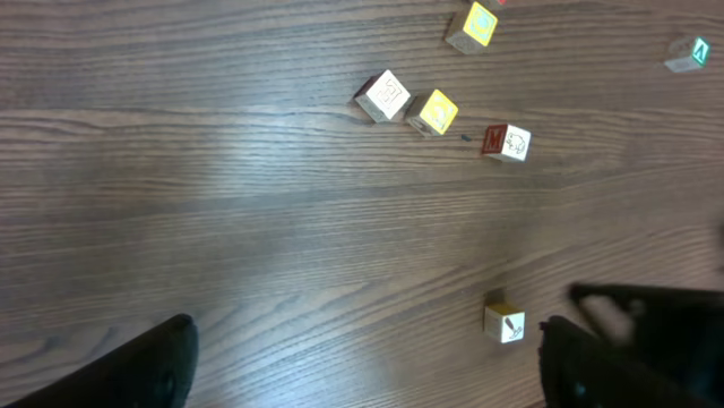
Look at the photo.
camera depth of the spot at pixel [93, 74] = 26 centimeters
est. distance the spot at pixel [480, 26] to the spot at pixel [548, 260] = 28 centimeters
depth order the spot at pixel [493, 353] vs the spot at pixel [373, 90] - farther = The spot at pixel [493, 353]
